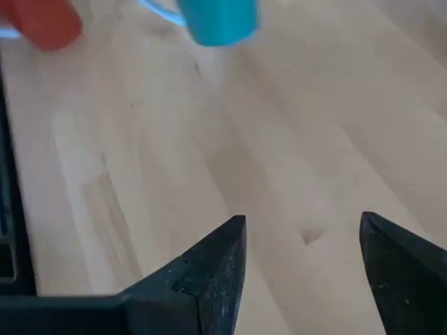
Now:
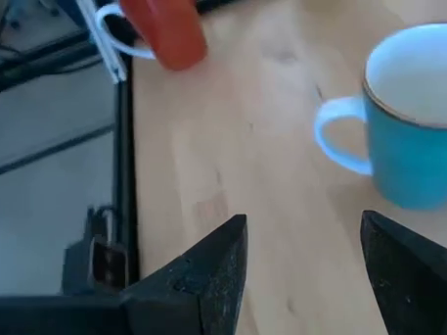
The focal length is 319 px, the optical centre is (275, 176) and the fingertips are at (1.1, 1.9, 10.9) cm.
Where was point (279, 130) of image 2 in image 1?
[162, 106]
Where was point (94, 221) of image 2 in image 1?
out of view
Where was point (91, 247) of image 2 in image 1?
out of view
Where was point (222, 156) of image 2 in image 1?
[106, 136]
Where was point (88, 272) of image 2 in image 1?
out of view
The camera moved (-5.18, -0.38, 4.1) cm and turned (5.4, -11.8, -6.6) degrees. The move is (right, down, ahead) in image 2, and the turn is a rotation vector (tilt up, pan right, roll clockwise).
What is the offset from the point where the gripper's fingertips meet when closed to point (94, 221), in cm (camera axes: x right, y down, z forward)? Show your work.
Match in image 1: out of view, so can't triangulate
Depth: about 29.4 cm
Right of the camera = (x - centre x) * depth / focal length = (94 - 275) * 29.4 / 319 = -16.7 cm
Down from the camera = (y - centre y) * depth / focal length = (221 - 176) * 29.4 / 319 = 4.1 cm
Offset = (right, down, depth) - fingertips = (-16.7, 4.1, 29.4) - (1.1, 1.9, 10.9) = (-17.8, 2.2, 18.5) cm
Between the fingers? no
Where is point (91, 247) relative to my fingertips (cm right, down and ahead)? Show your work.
Match in image 1: out of view, so can't triangulate
Depth: about 25.7 cm
Right of the camera: about -15.0 cm
Down from the camera: about 5.8 cm
Offset = (right, down, depth) - fingertips = (-15.0, 5.8, 25.7) - (1.1, 1.9, 10.9) = (-16.1, 3.9, 14.8) cm
Between the fingers? no
